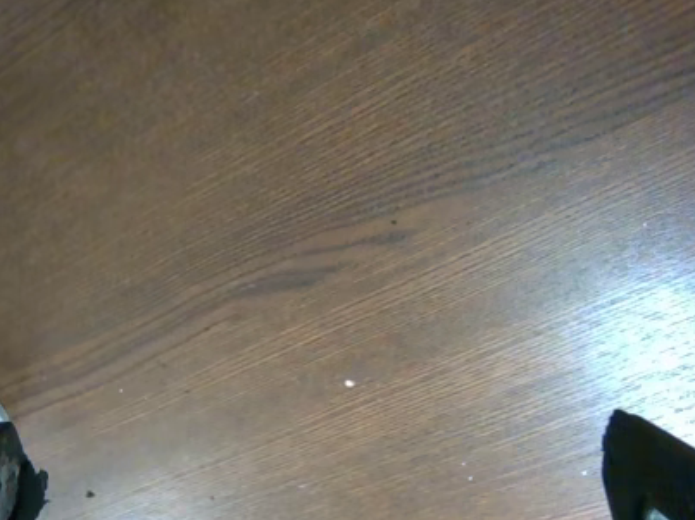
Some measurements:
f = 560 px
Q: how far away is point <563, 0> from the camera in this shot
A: 24.9 centimetres
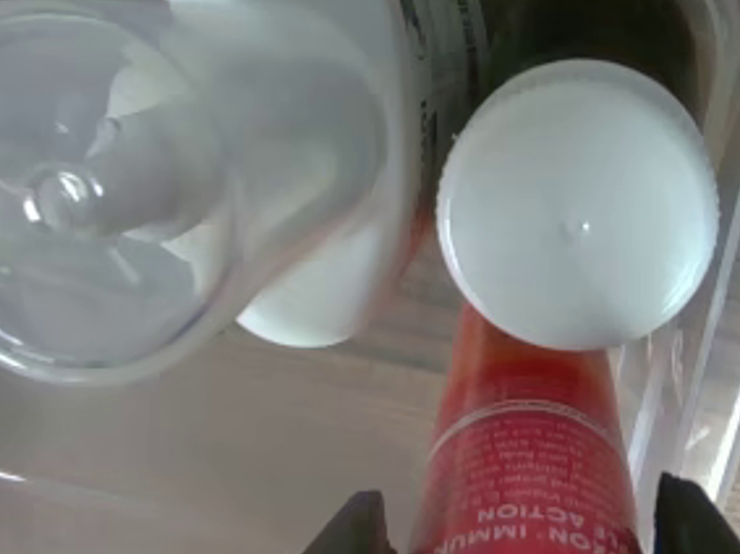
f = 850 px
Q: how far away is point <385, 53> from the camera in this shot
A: 10.4 centimetres
